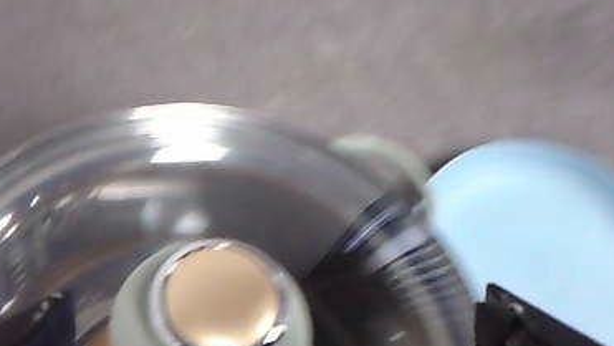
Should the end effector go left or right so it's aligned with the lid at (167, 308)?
In this image, the lid at (167, 308) sits on the gripper's left.

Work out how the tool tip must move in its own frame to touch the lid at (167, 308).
In the end effector's own frame, reaching the lid at (167, 308) takes a move of 3.6 centimeters to the left, 6.0 centimeters down and 9.8 centimeters forward.

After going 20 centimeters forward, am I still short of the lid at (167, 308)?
No

